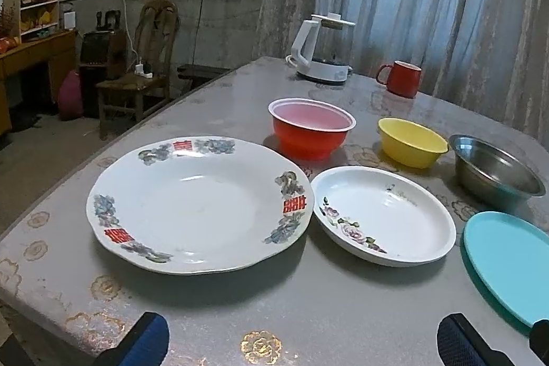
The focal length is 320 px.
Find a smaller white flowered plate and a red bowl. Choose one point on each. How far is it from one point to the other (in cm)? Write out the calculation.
Smaller white flowered plate: at (383, 215), depth ≈ 32.7 cm
Red bowl: at (311, 134), depth ≈ 35.5 cm
Offset in the image plane ≈ 11.7 cm
Depth offset = 35.5 - 32.7 = 2.8 cm
Total distance = √(offset in the image plane² + depth offset²) = √(11.7² + 2.8²) = 12.0 cm
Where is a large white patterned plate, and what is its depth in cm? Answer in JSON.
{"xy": [195, 204], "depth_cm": 29.8}
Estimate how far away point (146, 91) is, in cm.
179.0
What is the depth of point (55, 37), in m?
1.702
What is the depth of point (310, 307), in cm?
22.9
